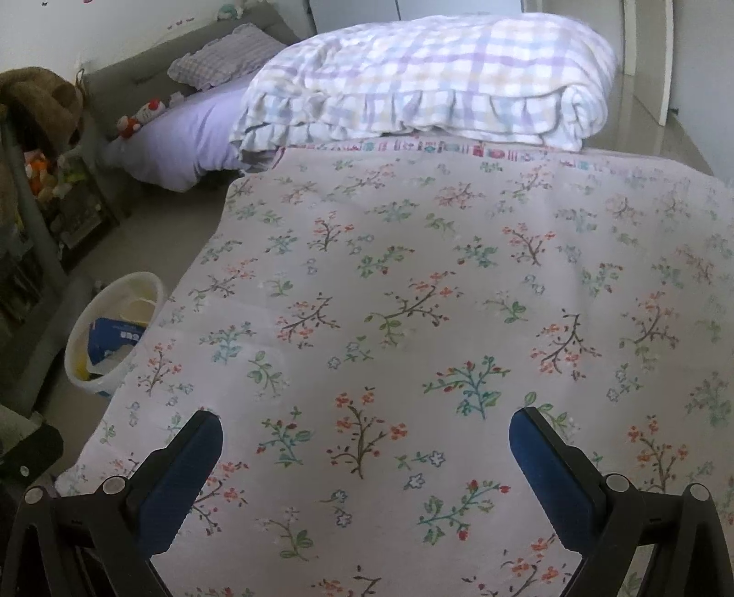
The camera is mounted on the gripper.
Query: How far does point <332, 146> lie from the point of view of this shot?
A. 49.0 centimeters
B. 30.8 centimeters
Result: A
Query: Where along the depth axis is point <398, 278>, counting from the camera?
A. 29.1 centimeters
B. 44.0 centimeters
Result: A
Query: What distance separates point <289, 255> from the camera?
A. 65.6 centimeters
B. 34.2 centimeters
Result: B
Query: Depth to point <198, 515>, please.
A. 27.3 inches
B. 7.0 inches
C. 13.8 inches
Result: B
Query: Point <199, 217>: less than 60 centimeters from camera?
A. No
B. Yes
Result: A
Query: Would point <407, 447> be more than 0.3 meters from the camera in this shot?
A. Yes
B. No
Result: B
